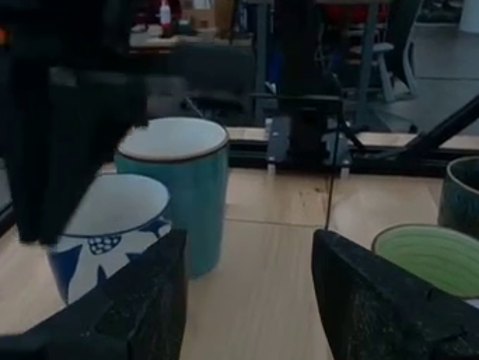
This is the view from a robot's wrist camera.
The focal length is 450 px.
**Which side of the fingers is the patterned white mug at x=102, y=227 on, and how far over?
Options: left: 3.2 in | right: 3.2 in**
left: 3.2 in

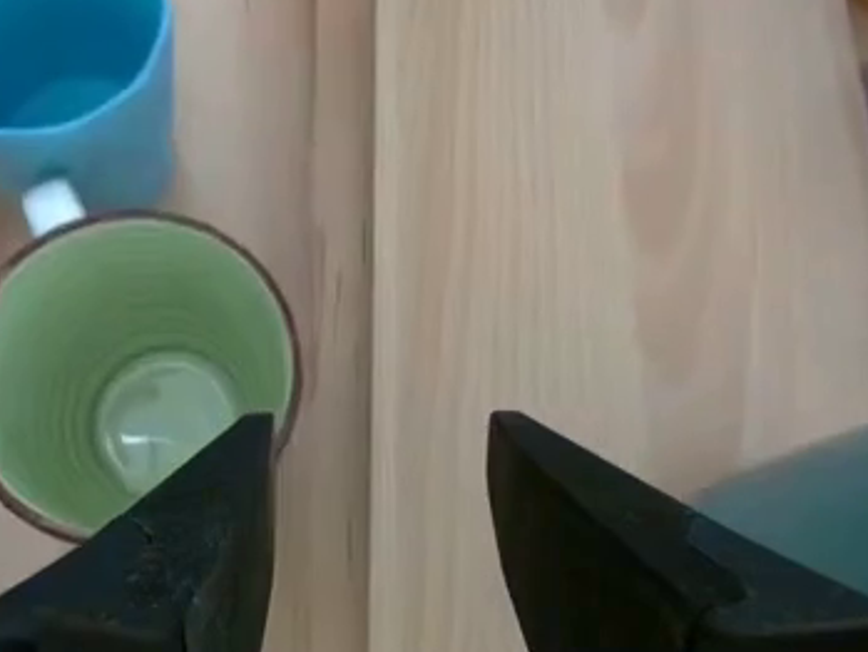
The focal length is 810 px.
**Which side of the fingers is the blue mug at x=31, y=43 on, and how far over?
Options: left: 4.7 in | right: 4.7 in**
left: 4.7 in

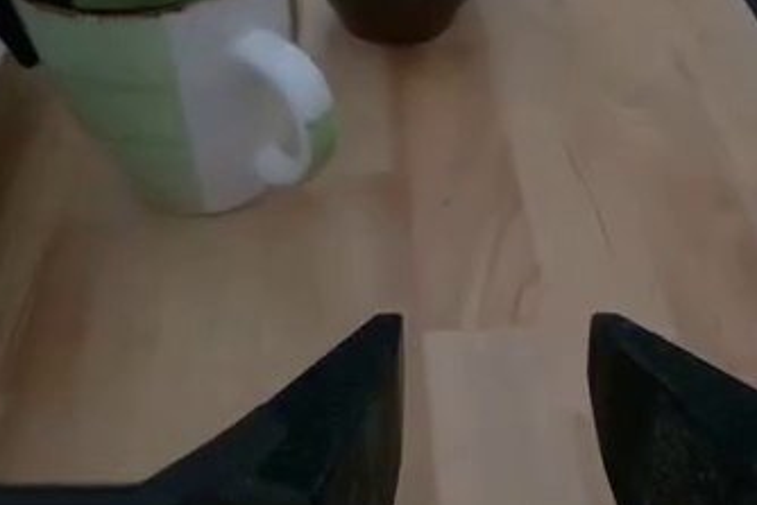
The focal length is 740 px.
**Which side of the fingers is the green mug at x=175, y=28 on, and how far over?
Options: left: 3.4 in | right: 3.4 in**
left: 3.4 in

